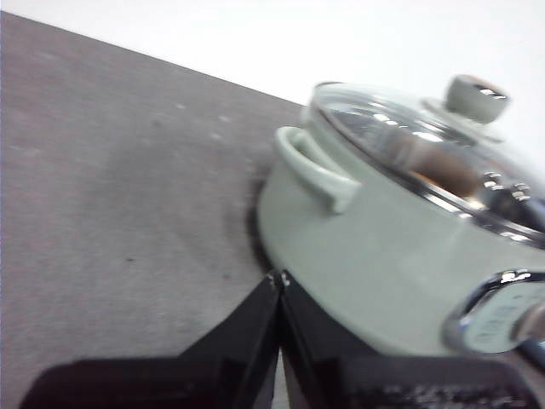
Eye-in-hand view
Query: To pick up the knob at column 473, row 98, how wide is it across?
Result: I'd say 2.8cm.
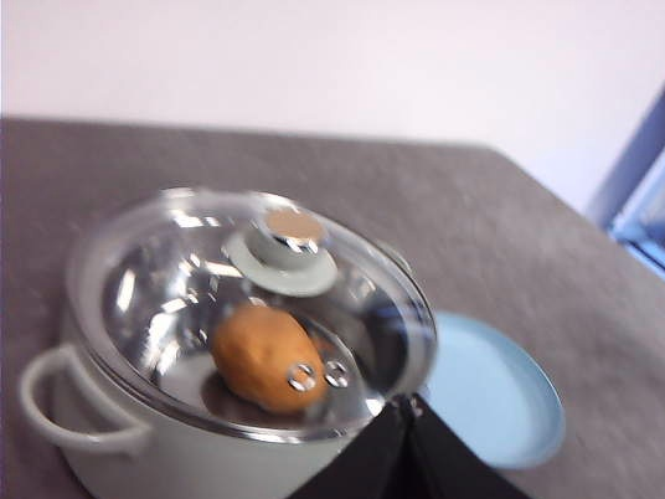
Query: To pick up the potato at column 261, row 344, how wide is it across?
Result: I'd say 6.6cm.
